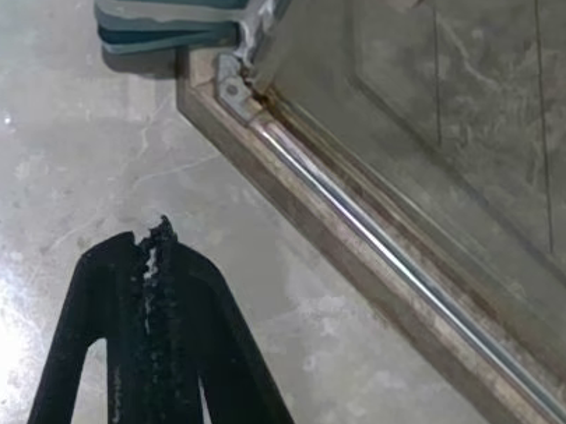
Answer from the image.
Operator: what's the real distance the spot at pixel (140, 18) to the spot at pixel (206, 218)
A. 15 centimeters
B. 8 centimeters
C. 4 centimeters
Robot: A
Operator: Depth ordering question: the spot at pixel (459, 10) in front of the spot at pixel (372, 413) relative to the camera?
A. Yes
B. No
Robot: A
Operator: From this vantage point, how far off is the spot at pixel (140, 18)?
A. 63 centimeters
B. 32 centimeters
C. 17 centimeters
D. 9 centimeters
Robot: A
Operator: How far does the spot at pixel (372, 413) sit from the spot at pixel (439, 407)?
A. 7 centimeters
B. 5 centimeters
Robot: B
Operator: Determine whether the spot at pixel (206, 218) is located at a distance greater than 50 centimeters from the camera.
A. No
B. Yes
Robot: B
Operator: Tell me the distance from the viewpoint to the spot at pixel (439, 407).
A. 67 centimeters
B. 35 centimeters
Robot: A
